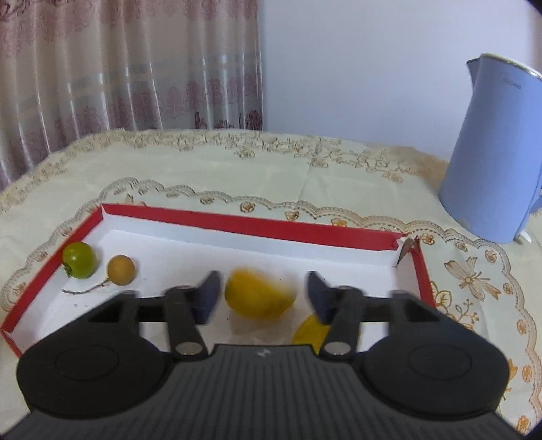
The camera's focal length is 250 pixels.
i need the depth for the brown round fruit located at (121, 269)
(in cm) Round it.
Estimated at 18 centimeters.

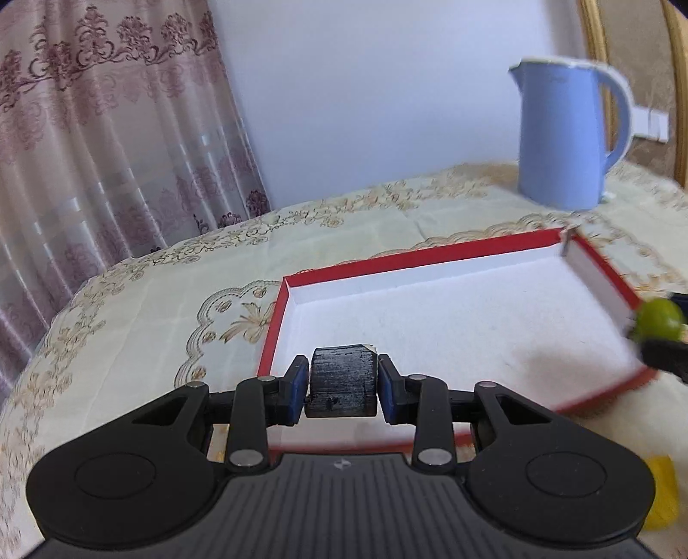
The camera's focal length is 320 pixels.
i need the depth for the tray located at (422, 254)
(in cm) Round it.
Estimated at 31 centimeters.

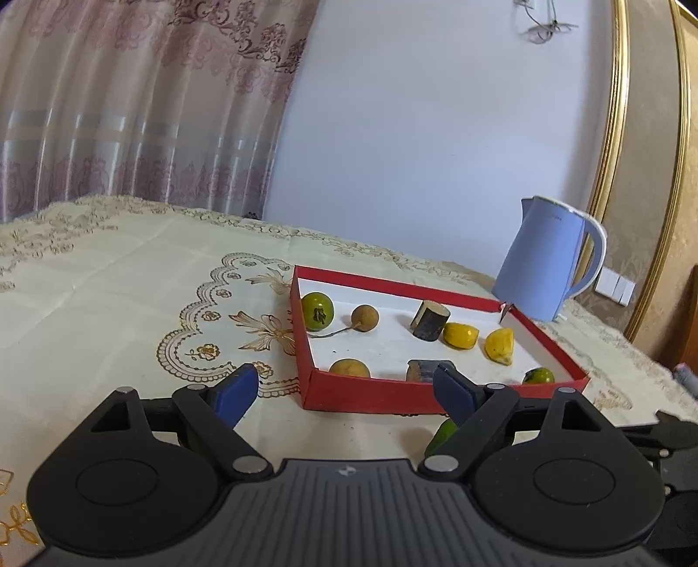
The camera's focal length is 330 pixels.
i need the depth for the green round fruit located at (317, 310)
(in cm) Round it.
Estimated at 29 centimeters.

